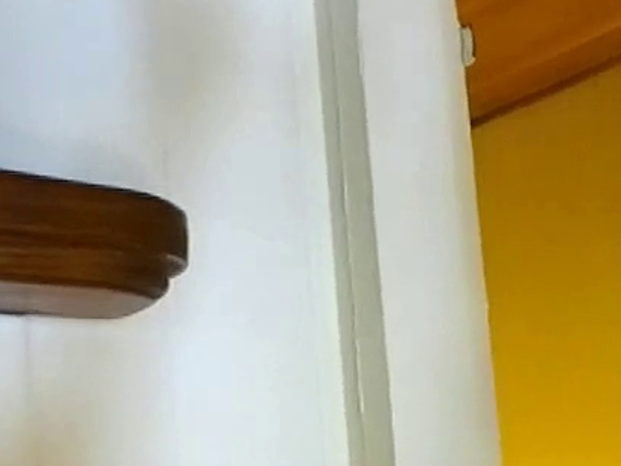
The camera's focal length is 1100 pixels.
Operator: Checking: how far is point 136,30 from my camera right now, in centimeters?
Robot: 56.5 centimeters
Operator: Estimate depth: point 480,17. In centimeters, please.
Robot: 237.0 centimeters
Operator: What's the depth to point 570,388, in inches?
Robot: 103.4 inches
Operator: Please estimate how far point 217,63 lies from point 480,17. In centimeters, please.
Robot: 186.9 centimeters
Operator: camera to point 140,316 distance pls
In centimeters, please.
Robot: 51.9 centimeters
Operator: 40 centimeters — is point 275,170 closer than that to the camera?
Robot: no
